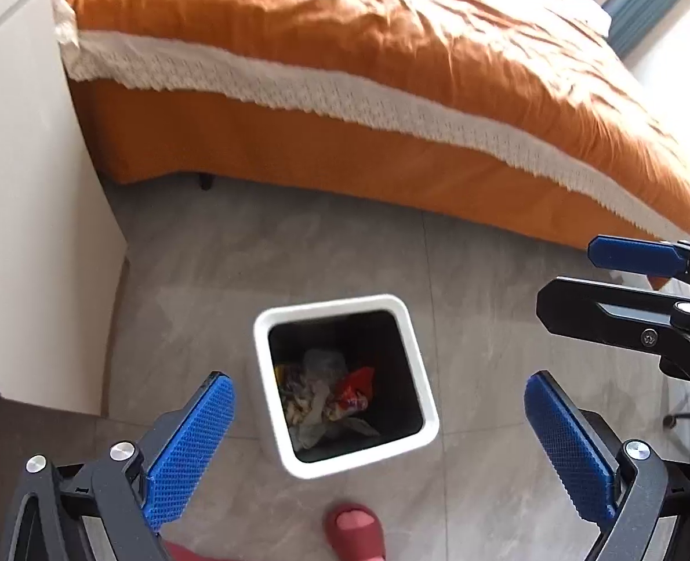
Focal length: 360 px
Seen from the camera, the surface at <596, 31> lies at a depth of 115.0 centimeters.
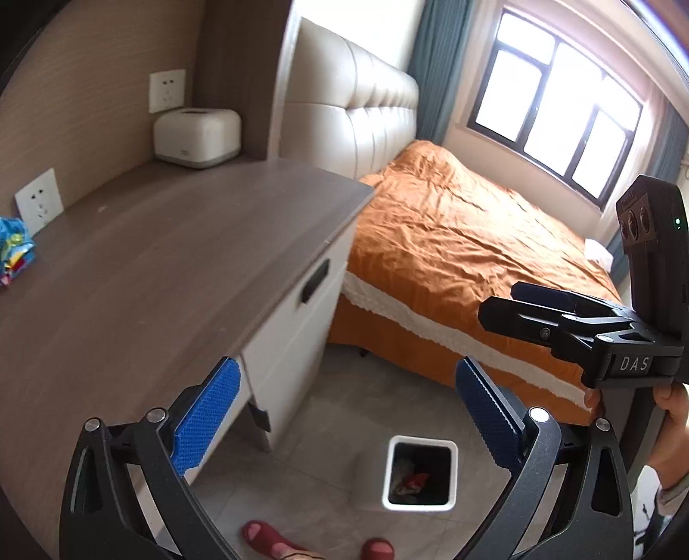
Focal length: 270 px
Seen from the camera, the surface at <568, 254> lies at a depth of 121.7 centimeters.
